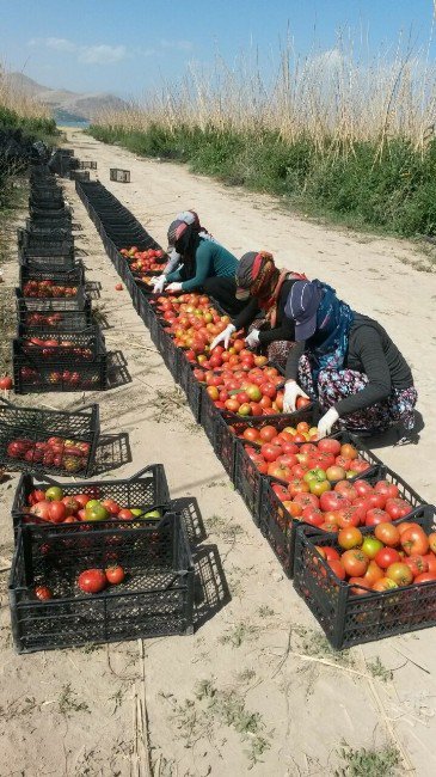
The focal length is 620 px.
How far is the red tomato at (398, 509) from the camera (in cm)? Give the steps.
Edge pixels: (384, 508), (412, 508)
True size ~ 15.6 cm
Size in the image = 412 - 384 = 28 px
Distance = focal length * true size / size in the image = 620 * 15.6 / 28 = 345.4 cm
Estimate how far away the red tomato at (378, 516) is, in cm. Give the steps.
Edge pixels: (365, 520), (391, 520)
True size ~ 14.7 cm
Size in the image = 391 - 365 = 26 px
Distance = focal length * true size / size in the image = 620 * 14.7 / 26 = 350.5 cm
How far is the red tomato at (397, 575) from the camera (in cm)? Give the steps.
Edge pixels: (385, 575), (413, 575)
True size ~ 14.0 cm
Size in the image = 413 - 385 = 28 px
Distance = focal length * true size / size in the image = 620 * 14.0 / 28 = 310.0 cm
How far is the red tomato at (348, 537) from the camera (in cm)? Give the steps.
Edge pixels: (337, 538), (363, 538)
True size ~ 13.6 cm
Size in the image = 363 - 337 = 26 px
Distance = focal length * true size / size in the image = 620 * 13.6 / 26 = 324.3 cm
